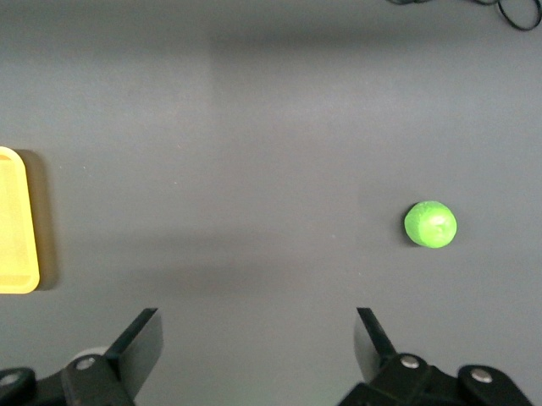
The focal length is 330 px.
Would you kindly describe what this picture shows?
A bright green round object and a partly visible yellow item lie on a grey surface, with two black gripper fingers at the bottom and a bit of black cable at the top.

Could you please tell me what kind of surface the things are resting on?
A plain, smooth grey surface.

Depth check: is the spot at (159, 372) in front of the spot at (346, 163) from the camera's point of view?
no

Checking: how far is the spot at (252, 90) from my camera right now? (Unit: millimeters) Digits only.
537

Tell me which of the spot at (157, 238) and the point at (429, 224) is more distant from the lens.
spot at (157, 238)

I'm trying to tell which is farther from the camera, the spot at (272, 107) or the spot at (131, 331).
spot at (272, 107)

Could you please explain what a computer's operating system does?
An operating system manages a computer's hardware and lets other programs run on it.

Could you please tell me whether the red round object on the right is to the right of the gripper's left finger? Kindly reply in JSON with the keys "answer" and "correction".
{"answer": "yes", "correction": "The round object is bright green, not red."}

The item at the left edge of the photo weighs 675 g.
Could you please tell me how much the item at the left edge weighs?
The item at the left edge weighs 675 g.

